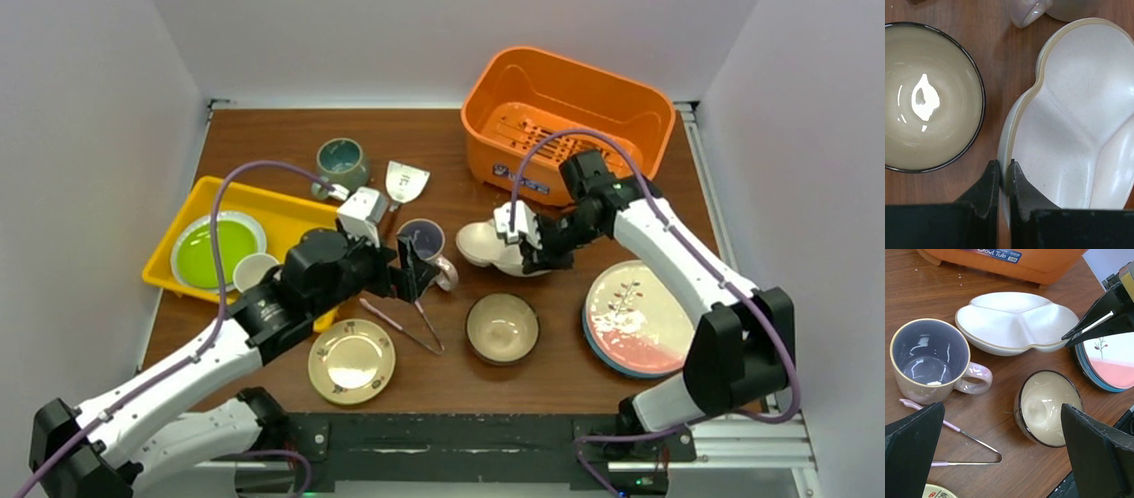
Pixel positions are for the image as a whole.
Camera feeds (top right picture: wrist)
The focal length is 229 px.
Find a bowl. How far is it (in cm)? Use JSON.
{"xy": [906, 97], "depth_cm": 24.7}
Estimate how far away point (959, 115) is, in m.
0.23
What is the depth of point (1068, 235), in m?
0.03
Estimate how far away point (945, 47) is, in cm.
20.0
